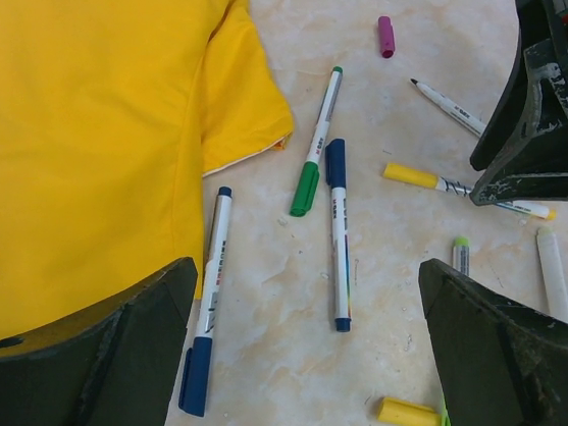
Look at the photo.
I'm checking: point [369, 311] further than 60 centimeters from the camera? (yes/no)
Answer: no
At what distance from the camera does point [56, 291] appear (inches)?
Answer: 8.4 inches
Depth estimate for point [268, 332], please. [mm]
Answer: 246 millimeters
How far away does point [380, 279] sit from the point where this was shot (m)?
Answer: 0.269 meters
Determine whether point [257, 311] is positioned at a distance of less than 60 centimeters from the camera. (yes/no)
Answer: yes
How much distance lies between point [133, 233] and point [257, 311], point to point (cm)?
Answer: 8.8 centimeters
